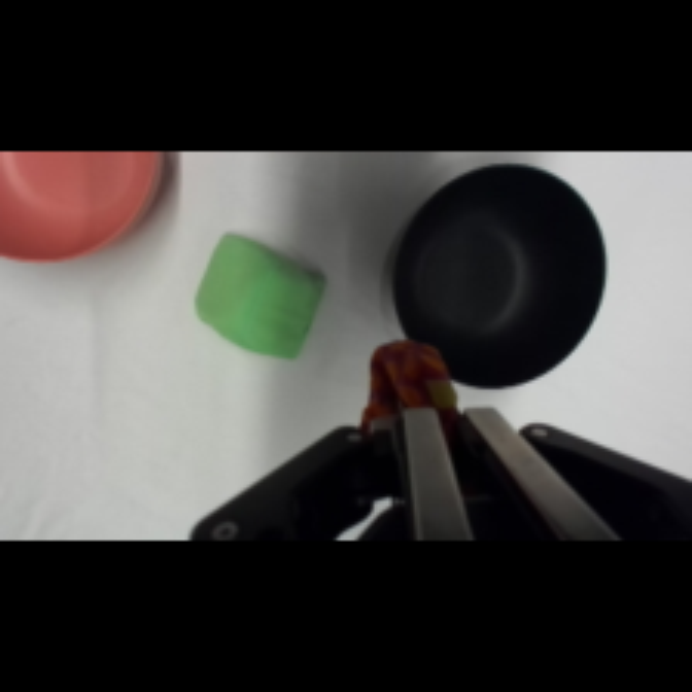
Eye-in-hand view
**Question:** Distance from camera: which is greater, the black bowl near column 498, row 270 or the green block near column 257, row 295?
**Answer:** black bowl

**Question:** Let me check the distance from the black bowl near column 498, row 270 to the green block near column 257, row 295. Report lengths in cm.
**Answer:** 22.4

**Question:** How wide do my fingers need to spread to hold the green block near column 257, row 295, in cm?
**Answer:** 10.0

